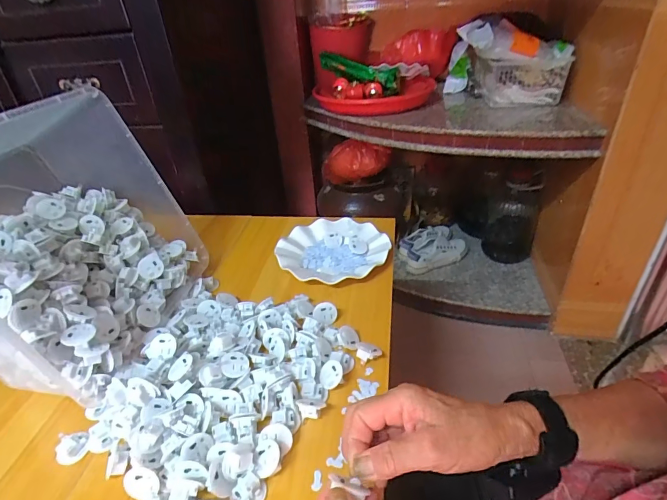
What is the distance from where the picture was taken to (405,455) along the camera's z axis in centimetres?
28.4

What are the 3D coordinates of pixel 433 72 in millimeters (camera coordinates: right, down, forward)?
(300, -535, 1193)

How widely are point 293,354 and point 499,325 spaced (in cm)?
89.0

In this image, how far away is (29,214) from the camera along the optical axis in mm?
510

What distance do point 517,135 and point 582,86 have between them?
10.01 inches

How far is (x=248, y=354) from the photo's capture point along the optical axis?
48.3 cm

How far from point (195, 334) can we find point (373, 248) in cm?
31.2

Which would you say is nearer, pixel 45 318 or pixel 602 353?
pixel 45 318

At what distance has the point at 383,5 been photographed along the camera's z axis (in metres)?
1.280

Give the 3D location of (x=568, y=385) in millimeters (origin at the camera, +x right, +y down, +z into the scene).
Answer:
(603, 349, 1018)

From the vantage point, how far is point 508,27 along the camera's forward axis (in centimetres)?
96.7

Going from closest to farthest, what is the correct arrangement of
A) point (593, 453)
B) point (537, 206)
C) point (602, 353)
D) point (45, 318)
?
point (593, 453)
point (45, 318)
point (602, 353)
point (537, 206)

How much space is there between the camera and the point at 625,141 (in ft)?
2.675

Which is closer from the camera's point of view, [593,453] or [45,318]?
[593,453]

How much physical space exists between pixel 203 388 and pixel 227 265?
1.081 ft

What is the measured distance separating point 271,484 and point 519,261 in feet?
3.876

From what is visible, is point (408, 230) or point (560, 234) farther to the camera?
point (408, 230)

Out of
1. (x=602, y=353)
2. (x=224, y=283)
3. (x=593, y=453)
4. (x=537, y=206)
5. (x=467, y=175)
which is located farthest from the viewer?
(x=467, y=175)

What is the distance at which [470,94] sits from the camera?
3.743 feet

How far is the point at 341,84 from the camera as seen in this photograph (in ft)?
3.815

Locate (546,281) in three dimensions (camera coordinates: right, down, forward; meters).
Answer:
(0.675, 0.099, 1.260)

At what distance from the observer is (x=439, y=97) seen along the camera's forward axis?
114.7cm

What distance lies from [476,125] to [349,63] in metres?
0.438
